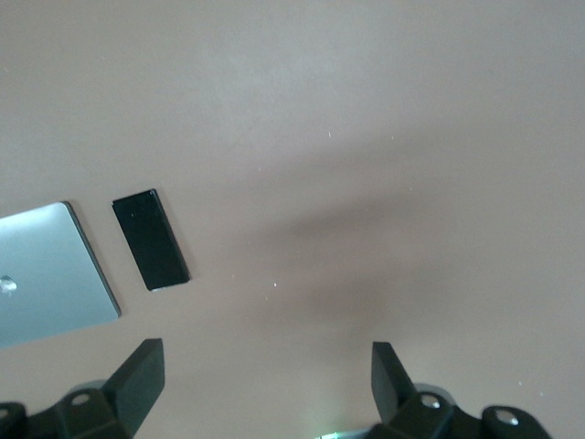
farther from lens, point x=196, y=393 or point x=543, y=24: point x=196, y=393
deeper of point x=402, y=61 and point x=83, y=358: point x=83, y=358
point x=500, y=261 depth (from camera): 0.551 m
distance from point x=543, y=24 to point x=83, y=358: 0.875 m
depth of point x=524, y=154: 0.504 m
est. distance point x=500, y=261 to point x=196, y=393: 0.566 m
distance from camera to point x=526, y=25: 0.458 m
